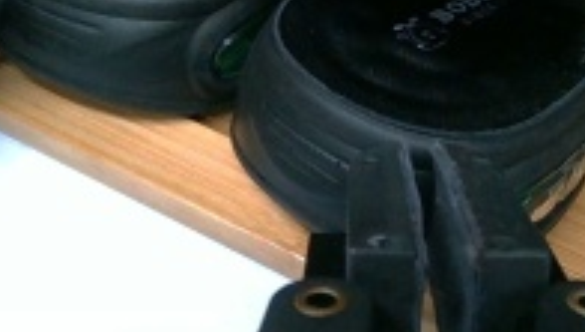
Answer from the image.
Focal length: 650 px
Question: Find the distance between the spot at (317,22) and the camera.
Answer: Depth: 11.1 cm.

Question: what is distance of the spot at (165,276) to the camera
Answer: About 13.8 cm.

Question: Report the depth value at the spot at (76,4).
Answer: It's about 13.6 cm away.

